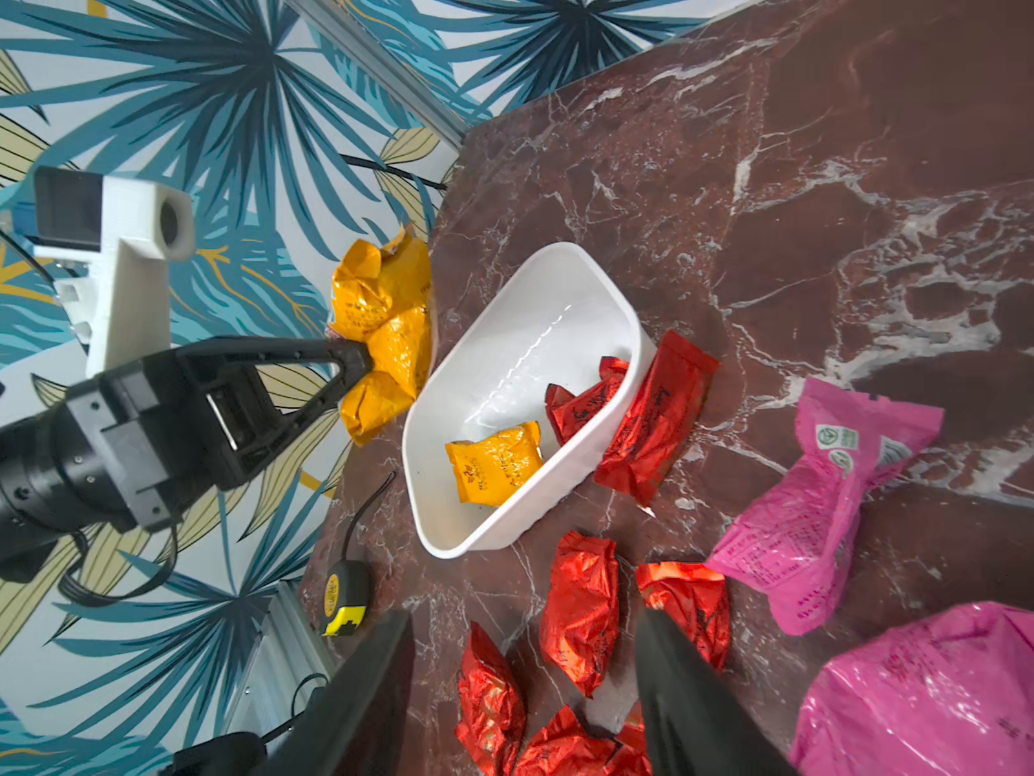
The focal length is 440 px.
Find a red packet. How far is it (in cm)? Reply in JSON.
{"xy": [667, 405], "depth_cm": 29.3}
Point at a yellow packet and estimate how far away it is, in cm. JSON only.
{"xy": [494, 464], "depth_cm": 36.5}
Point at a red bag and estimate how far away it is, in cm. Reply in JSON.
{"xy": [490, 729], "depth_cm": 31.6}
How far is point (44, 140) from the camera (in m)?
0.448
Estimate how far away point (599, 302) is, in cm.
38.7
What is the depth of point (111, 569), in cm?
53.5
